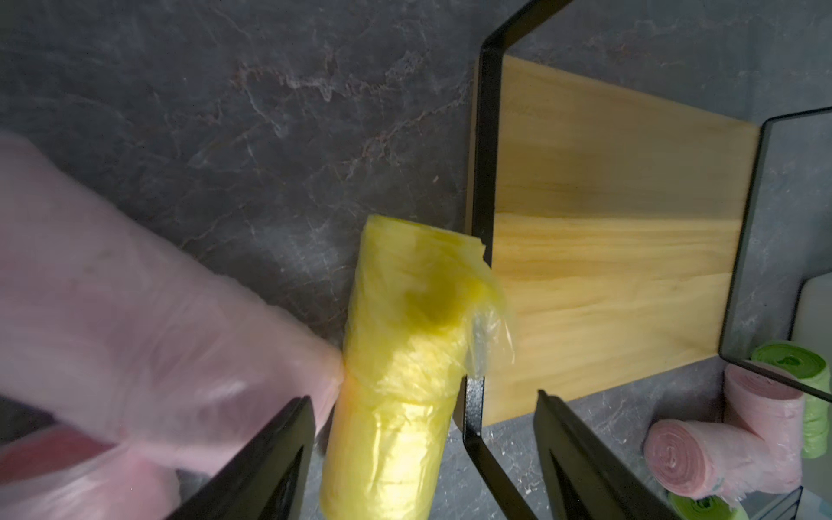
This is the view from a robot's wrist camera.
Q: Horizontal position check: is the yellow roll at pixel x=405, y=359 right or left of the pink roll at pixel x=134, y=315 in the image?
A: Right
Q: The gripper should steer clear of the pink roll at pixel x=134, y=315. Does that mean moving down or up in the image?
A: Down
